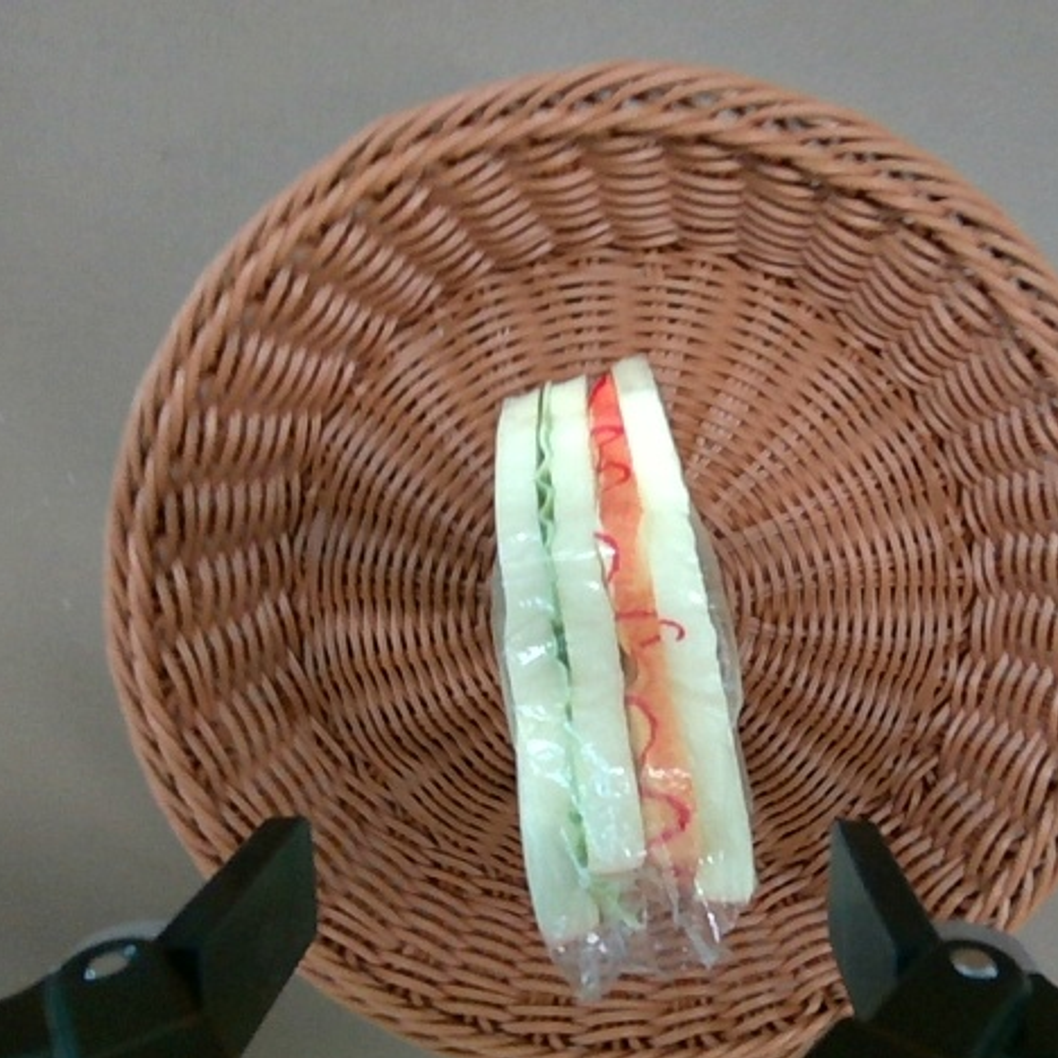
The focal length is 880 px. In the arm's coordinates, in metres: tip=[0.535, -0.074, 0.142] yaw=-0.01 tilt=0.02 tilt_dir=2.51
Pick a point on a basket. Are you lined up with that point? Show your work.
Basket: pixel (905, 430)
Going straight down, the gripper lands at: (585, 795)
Gap right in the picture: about 0.093 m
Gap up in the picture: about 0.072 m
Picture right, in the arm's axes = (cos(yaw), sin(yaw)) = (cos(-0.01), sin(-0.01)) = (1.000, -0.010)
Picture up, in the arm's axes = (-sin(yaw), cos(yaw)) = (0.010, 1.000)
Move = gap right * picture right + gap up * picture up = 0.093 * (1.000, -0.010) + 0.072 * (0.010, 1.000) = (0.094, 0.071) m
Goal = tip + move = (0.535, -0.074) + (0.094, 0.071) = (0.629, -0.003) m
Distance to move = sqrt(0.094^2 + 0.071^2) = 0.118 m
Lined up (within 0.02 m)? 0.118 >= 0.02, so no
